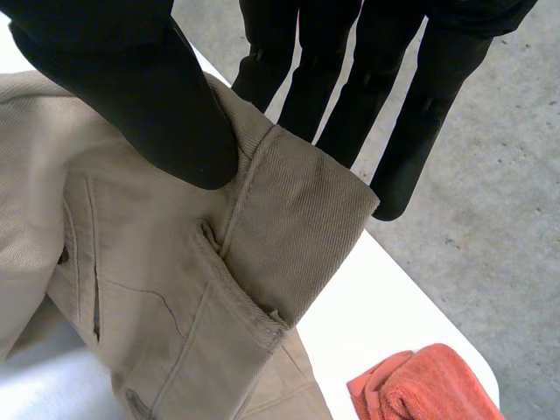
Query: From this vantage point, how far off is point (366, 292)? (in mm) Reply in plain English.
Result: The range from the camera to point (366, 292) is 542 mm.
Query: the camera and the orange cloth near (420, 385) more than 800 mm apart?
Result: No.
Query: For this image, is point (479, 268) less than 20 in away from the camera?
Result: No.
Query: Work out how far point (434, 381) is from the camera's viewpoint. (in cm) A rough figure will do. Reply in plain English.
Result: The camera is separated from point (434, 381) by 36 cm.
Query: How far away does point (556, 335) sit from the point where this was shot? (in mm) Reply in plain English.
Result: From the lens, point (556, 335) is about 582 mm away.
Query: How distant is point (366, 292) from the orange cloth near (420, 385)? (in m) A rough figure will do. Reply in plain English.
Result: As the crow flies, the orange cloth near (420, 385) to point (366, 292) is 0.20 m.
